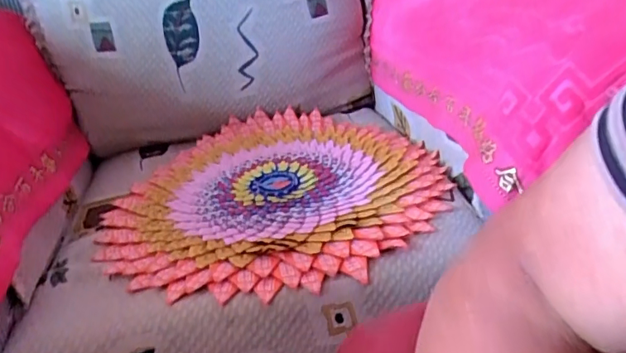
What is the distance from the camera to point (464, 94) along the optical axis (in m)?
0.626

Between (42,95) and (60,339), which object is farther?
(42,95)

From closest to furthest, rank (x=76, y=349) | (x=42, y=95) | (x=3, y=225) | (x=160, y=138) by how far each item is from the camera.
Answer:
1. (x=76, y=349)
2. (x=3, y=225)
3. (x=42, y=95)
4. (x=160, y=138)

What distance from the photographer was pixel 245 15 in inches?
33.83

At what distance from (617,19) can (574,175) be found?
31.8 cm

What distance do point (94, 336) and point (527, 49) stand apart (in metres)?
0.515

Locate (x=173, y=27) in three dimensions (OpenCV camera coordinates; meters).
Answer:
(-0.236, -0.252, 0.852)

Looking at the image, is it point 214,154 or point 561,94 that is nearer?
point 561,94

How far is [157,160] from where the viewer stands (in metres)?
0.851

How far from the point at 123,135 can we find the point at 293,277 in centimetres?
52.3

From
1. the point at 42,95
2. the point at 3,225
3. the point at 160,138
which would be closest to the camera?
the point at 3,225

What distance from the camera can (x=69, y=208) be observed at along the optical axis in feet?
2.433

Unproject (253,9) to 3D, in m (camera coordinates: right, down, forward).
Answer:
(-0.101, -0.284, 0.856)

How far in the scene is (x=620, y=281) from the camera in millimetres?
217

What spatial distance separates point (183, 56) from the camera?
85.0 cm

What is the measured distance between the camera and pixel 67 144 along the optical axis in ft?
2.641

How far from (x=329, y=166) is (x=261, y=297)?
279 millimetres

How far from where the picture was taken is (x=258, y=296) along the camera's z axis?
0.487m

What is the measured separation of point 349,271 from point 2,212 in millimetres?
376

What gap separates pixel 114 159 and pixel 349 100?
44.6 cm

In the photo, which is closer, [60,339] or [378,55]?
[60,339]

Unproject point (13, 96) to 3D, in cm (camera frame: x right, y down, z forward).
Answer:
(-40.5, -10.8, 68.0)

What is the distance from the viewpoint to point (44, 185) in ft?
2.162
